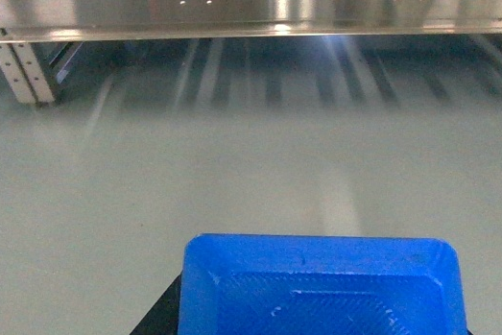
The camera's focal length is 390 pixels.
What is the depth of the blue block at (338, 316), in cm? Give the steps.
Real size: about 4.7 cm
Opposite edges: (179, 316), (464, 316)
Size in the image = 464 - 179 = 285 px
Depth = focal length * real size / size in the image = 390 * 4.7 / 285 = 6.4 cm
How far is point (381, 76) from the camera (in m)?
1.305
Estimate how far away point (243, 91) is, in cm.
124.5
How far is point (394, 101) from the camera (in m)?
1.187
